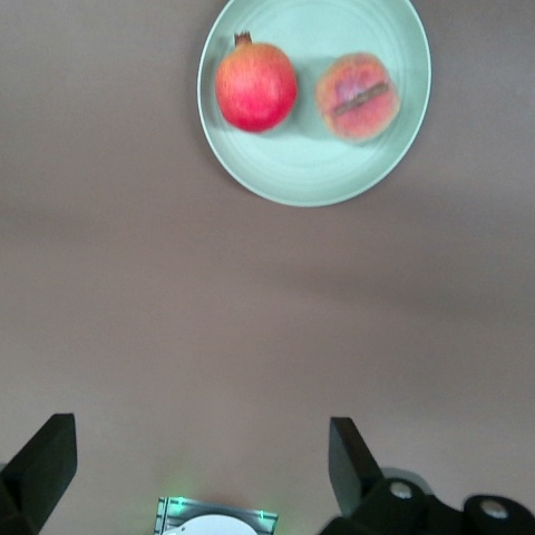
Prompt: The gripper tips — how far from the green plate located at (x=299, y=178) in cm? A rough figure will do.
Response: I estimate 35 cm.

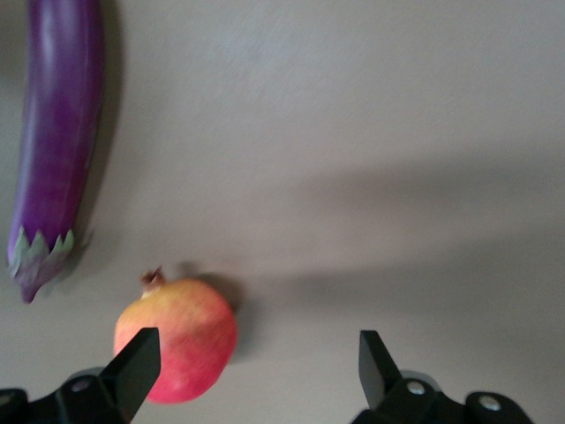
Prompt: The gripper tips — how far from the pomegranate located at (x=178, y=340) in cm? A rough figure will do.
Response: I estimate 6 cm.

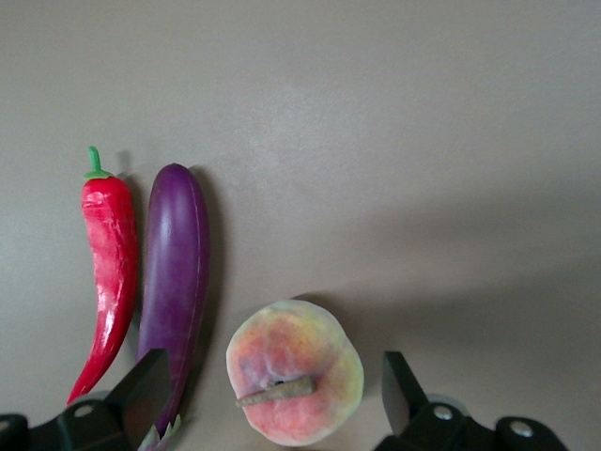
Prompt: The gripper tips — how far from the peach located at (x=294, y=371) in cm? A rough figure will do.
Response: I estimate 3 cm.

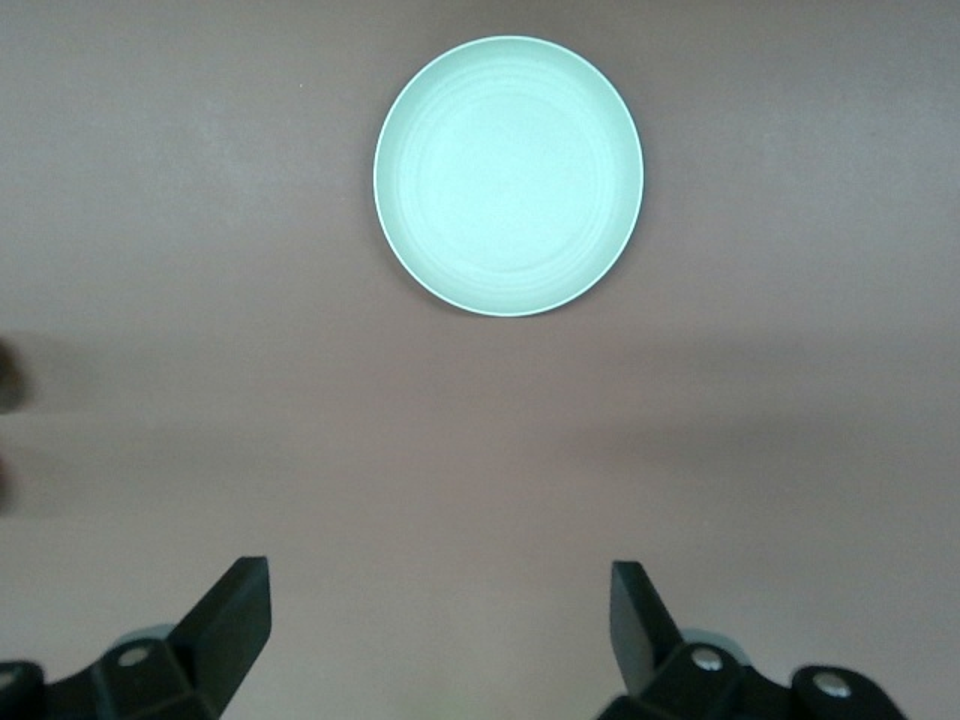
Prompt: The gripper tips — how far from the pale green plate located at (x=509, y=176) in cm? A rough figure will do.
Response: I estimate 41 cm.

